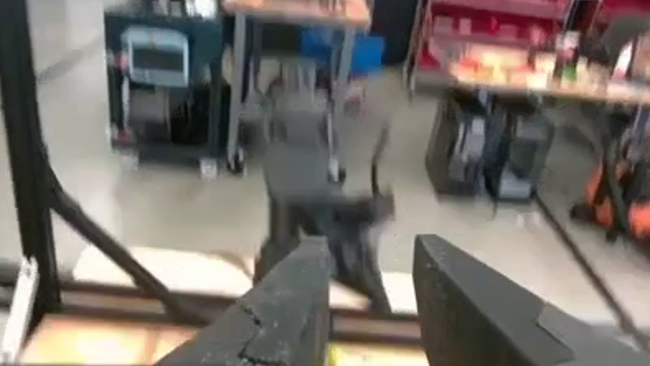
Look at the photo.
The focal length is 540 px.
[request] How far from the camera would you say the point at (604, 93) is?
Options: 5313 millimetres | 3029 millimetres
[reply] 3029 millimetres
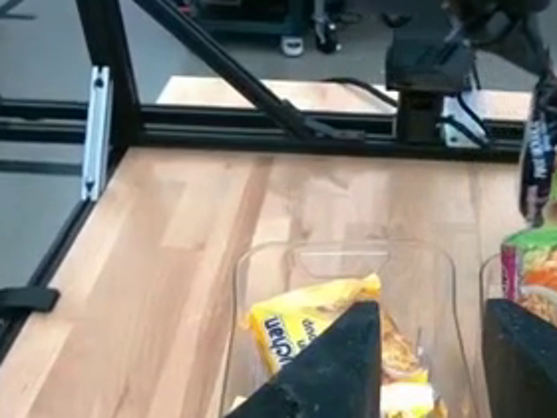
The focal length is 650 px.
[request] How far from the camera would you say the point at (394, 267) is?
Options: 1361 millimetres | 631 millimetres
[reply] 631 millimetres
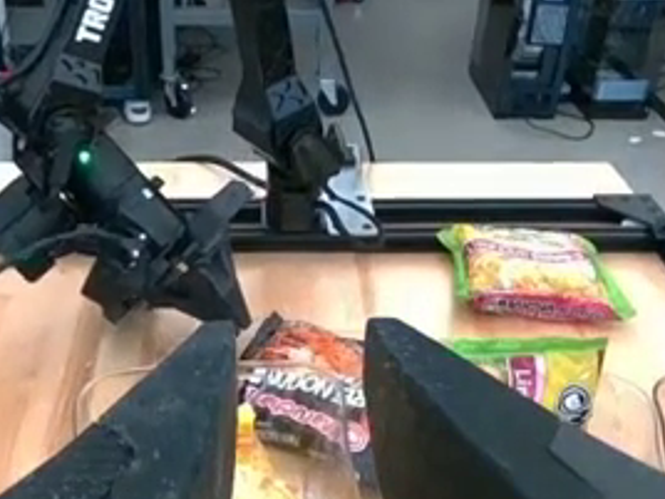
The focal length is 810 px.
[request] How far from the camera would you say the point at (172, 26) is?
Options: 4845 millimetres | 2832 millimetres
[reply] 2832 millimetres
